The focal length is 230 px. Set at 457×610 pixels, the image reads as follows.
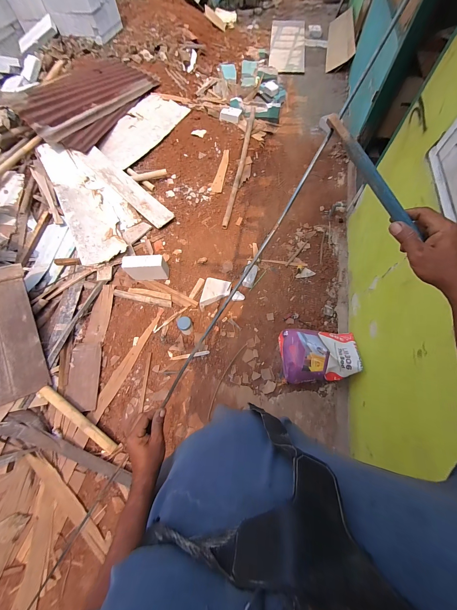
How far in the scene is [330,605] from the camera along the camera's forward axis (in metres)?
0.14

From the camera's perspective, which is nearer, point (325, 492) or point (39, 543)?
point (325, 492)

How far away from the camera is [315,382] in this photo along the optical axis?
1430 mm

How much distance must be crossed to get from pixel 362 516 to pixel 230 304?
1.52 m

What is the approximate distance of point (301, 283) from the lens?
178.7cm

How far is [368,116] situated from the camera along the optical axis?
2.09 m

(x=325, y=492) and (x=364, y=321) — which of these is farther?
(x=364, y=321)

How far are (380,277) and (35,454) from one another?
215.7cm

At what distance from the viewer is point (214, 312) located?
1.67 meters

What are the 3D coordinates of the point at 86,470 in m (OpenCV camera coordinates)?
(-0.778, 0.904, 1.253)

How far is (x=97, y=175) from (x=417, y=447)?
110.28 inches

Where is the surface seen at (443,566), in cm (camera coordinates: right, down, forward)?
(14.7, 17.9, 15.6)

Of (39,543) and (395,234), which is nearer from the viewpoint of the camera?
(395,234)

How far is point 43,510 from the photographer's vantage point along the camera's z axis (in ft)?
3.93

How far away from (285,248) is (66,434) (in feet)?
6.46

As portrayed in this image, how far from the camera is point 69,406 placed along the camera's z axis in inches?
53.93

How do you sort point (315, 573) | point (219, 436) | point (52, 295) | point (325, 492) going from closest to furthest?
point (315, 573) → point (325, 492) → point (219, 436) → point (52, 295)

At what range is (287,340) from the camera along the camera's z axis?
4.744ft

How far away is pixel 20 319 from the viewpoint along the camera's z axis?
145.9 cm

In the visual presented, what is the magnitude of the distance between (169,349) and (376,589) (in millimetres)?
1493

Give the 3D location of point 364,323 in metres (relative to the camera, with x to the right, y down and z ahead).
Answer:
(0.791, 0.105, 1.328)

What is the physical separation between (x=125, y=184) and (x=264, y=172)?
4.377ft

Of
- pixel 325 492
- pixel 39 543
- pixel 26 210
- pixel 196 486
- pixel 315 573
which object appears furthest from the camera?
pixel 26 210
